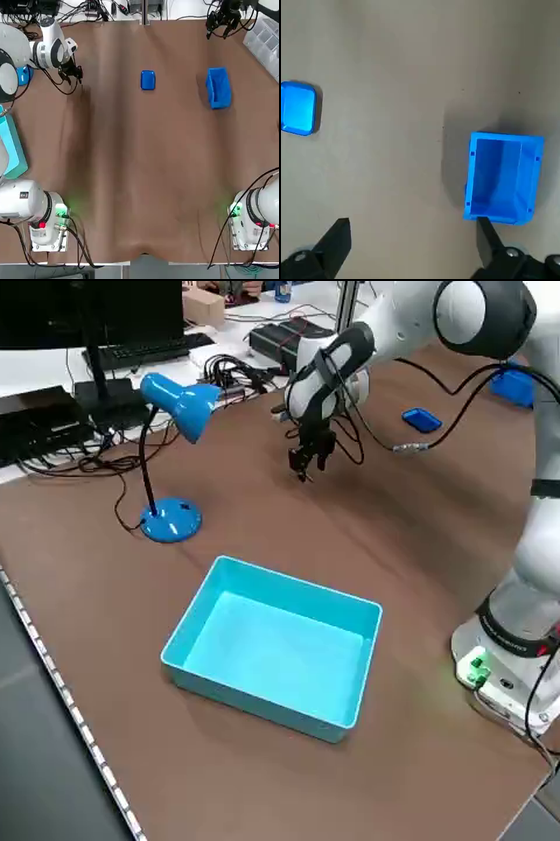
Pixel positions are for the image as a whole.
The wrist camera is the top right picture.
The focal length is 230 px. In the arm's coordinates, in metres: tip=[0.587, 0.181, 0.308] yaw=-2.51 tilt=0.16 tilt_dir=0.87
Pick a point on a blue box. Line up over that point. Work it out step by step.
Blue box: pixel (502, 177)
Going straight down, the gripper lands at: (447, 145)
Gap right in the picture ≈ 0.109 m
Gap up in the picture ≈ -0.063 m
Picture right, in the arm's axes = (cos(yaw), sin(yaw)) = (cos(-2.51), sin(-2.51)) = (-0.807, -0.590)
Picture up, in the arm's axes = (-sin(yaw), cos(yaw)) = (0.590, -0.807)
Move = gap right × picture right + gap up × picture up = 0.109 × (-0.807, -0.590) + (-0.063) × (0.590, -0.807) = (-0.125, -0.013) m
New position = tip + move = (0.587, 0.181) + (-0.125, -0.013) = (0.462, 0.168) m
Distance to move = √((-0.125)² + (-0.013)²) = 0.126 m
Already lined up (within 0.02 m)? 0.126 ≥ 0.02, so no
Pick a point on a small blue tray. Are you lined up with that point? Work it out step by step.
Small blue tray: pixel (297, 109)
Going straight down, the gripper lands at: (447, 145)
Gap right in the picture ≈ -0.323 m
Gap up in the picture ≈ 0.073 m
Picture right, in the arm's axes = (cos(yaw), sin(yaw)) = (cos(-2.51), sin(-2.51)) = (-0.807, -0.590)
Picture up, in the arm's axes = (-sin(yaw), cos(yaw)) = (0.590, -0.807)
Move = gap right × picture right + gap up × picture up = -0.323 × (-0.807, -0.590) + 0.073 × (0.590, -0.807) = (0.304, 0.132) m
New position = tip + move = (0.587, 0.181) + (0.304, 0.132) = (0.891, 0.313) m
Distance to move = √(0.304² + 0.132²) = 0.331 m
Lined up (within 0.02 m)? 0.331 ≥ 0.02, so no
